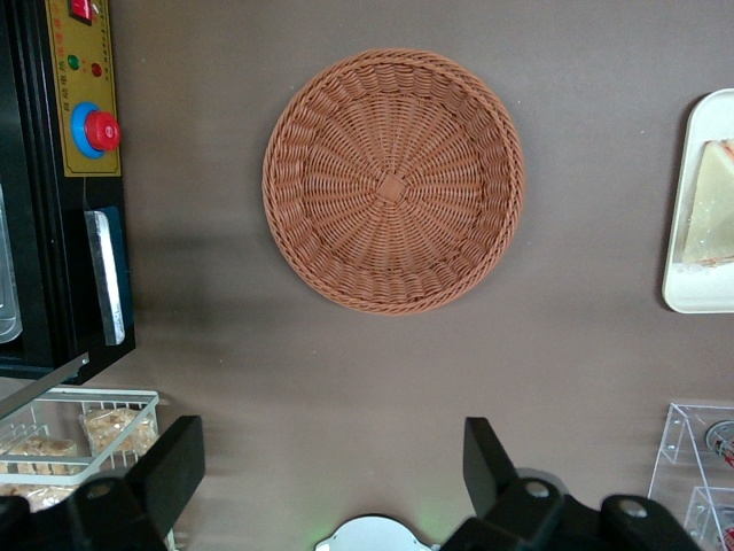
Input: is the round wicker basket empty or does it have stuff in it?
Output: empty
Input: I'd like the distance from the camera to point (418, 295).
Output: Around 544 mm.
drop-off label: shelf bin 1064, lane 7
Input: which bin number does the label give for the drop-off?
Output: bin 1064
Input: Looking at this photo, what's the depth of point (431, 326)?
Output: That's 598 mm.
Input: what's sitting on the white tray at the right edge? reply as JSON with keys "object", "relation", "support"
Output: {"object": "wrapped sandwich", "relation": "on", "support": "white tray"}
Input: What's the distance to the basket at (391, 179) from the camera position?
Output: It's roughly 537 mm from the lens.
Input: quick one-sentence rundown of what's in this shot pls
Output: A round wicker basket sits on a grey surface, with a black and yellow machine and a white rack of wrapped food on the left, a wrapped sandwich on a white tray and a clear holder with cans on the right, and black gripper parts along the bottom.
